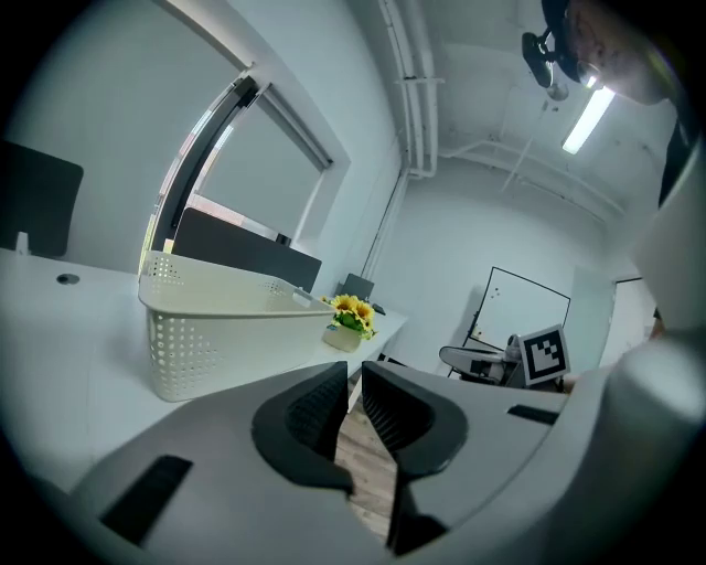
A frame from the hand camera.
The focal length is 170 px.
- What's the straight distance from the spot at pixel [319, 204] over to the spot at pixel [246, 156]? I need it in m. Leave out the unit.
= 0.565
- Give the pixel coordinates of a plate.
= No plate visible.
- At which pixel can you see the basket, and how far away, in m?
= [210, 330], 0.144 m
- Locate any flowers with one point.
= [354, 313]
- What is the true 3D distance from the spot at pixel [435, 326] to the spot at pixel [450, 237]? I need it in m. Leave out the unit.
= 1.208
